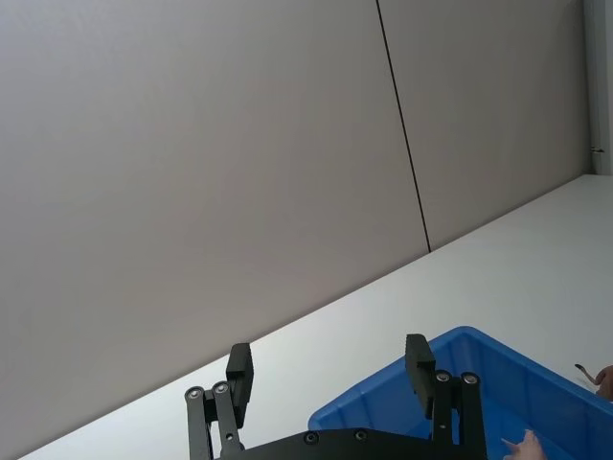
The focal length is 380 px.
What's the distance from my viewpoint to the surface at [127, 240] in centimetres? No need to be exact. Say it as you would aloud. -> forty-eight centimetres
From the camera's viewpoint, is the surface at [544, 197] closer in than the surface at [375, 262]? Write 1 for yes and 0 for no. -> 0
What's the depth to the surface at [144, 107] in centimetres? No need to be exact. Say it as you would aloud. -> forty-seven centimetres
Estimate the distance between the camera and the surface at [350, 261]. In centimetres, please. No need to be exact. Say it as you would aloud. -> sixty-two centimetres
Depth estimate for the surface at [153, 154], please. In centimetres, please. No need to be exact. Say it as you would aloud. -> forty-eight centimetres
